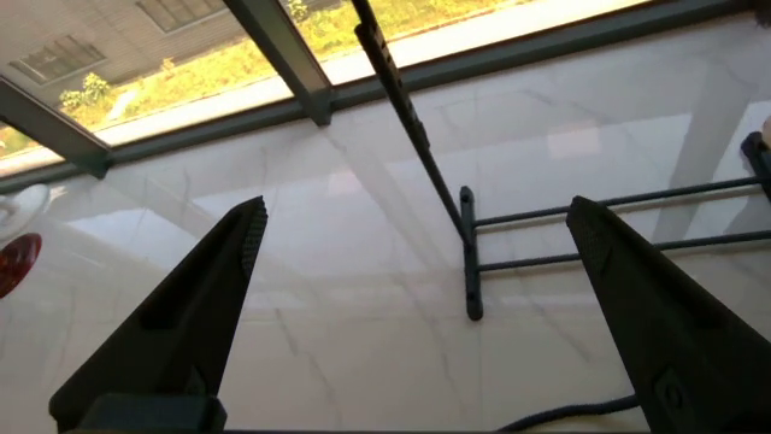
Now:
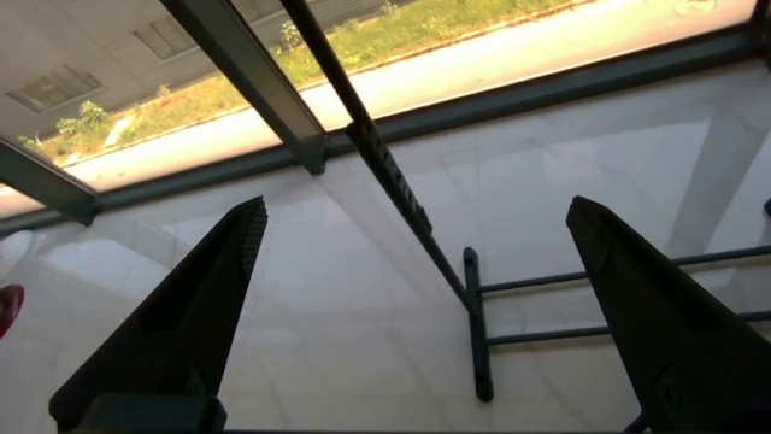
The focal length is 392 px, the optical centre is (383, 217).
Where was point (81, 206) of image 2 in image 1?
[95, 160]
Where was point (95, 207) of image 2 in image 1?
[107, 161]
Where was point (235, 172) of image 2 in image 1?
[246, 122]
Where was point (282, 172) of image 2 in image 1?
[291, 121]
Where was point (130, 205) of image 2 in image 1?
[142, 157]
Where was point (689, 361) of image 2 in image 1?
on the gripper
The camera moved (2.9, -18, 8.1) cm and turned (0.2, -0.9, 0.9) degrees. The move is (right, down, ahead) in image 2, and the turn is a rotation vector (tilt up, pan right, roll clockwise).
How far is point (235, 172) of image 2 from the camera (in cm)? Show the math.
Same point in image 1: (246, 122)
Lens distortion: small
Corrected for the turn = (246, 122) rotated by (-0.2, 0.9, -0.9) degrees = (252, 126)
Parallax in y = 126 - 172 = -46 px
Pixels from centre = 126 - 217 = -91 px
Depth = (focal length × move down - pixels from centre × move ahead) / parallax = (392 × (-18) - (-91) × 8.1) / (-46) = (-7056 - (-737.1)) / (-46) = -6318.9 / (-46) = 137.4 cm
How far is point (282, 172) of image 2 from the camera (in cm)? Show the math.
Same point in image 1: (291, 121)
Lens distortion: small
Corrected for the turn = (291, 121) rotated by (-0.2, 0.9, -0.9) degrees = (296, 124)
Parallax in y = 124 - 172 = -48 px
Pixels from centre = 124 - 217 = -93 px
Depth = (focal length × move down - pixels from centre × move ahead) / parallax = (392 × (-18) - (-93) × 8.1) / (-48) = (-7056 - (-753.3)) / (-48) = -6302.7 / (-48) = 131.3 cm
